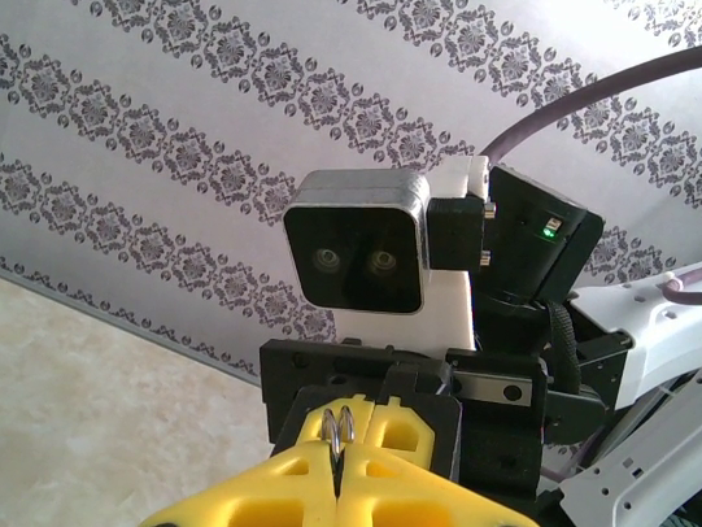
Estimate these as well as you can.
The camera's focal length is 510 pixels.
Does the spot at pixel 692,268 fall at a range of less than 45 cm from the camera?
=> Yes
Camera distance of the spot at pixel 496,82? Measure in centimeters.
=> The spot at pixel 496,82 sits about 60.8 cm away.
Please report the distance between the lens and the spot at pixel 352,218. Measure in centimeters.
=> Somewhere near 15.2 cm.
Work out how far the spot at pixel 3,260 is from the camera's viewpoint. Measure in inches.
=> The spot at pixel 3,260 sits about 25.9 in away.
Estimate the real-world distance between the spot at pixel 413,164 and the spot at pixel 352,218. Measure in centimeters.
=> Estimated: 50.2 cm.
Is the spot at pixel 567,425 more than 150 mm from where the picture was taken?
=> Yes
